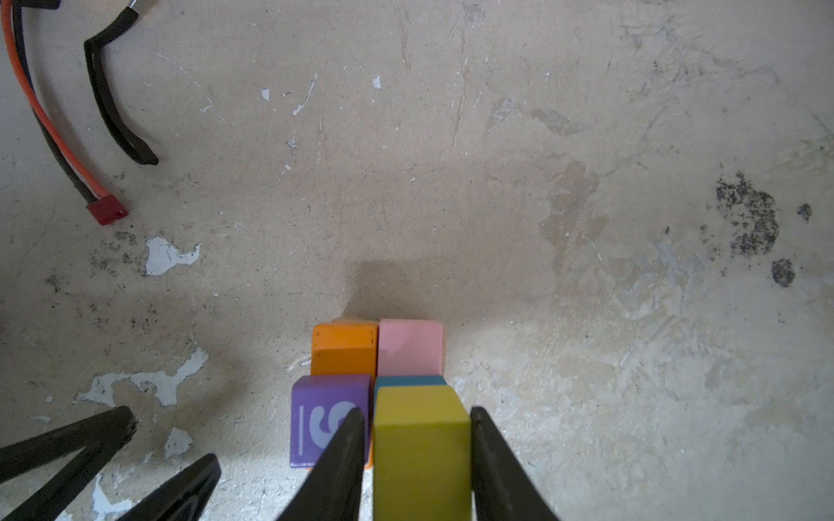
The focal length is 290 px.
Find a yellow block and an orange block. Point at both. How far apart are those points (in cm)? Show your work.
Yellow block: at (421, 418), depth: about 8.9 cm
Orange block: at (343, 339), depth: about 13.2 cm
Offset across the image: about 3.6 cm
Depth offset = 13.2 - 8.9 = 4.3 cm
Distance = sqrt(offset across the image^2 + depth offset^2) = sqrt(3.6^2 + 4.3^2) = 5.6 cm
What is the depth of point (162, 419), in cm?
16.2
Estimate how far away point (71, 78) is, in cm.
17.9
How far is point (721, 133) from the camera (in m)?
0.214
